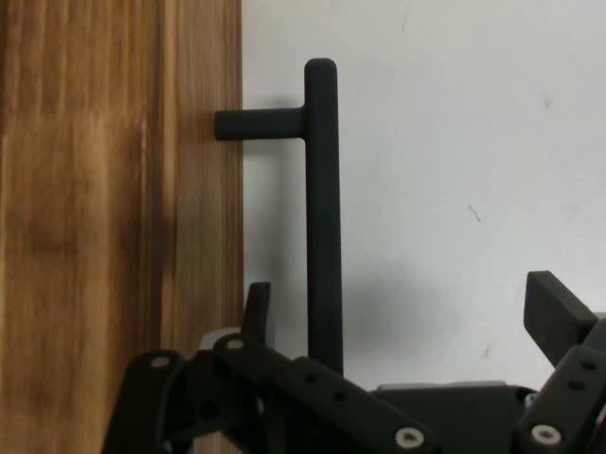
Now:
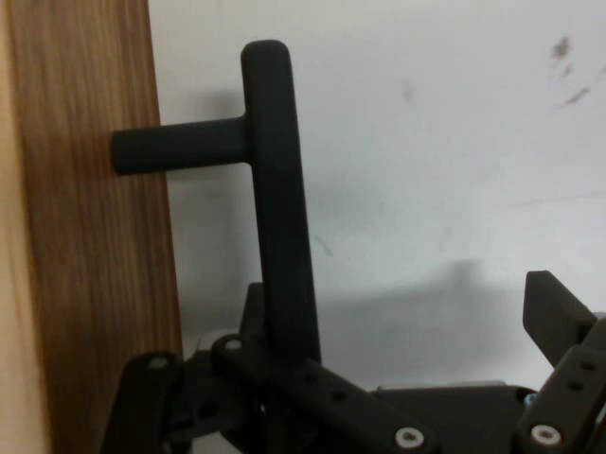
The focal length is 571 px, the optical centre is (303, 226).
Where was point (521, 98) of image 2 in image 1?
out of view
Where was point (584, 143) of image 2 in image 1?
out of view
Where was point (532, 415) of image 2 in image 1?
on the gripper
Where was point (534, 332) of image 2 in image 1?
on the gripper
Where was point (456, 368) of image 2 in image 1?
hidden
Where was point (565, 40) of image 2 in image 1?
out of view
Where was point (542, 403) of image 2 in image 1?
on the gripper
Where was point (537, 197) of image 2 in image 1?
out of view
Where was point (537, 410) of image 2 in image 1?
on the gripper
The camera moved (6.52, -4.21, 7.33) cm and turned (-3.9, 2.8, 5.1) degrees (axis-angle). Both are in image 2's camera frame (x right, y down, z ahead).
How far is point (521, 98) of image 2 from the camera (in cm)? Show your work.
In image 1: out of view, so can't triangulate
Estimated depth ~ 21.9 cm
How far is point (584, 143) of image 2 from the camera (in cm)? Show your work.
In image 1: out of view, so can't triangulate
Estimated depth ~ 21.7 cm
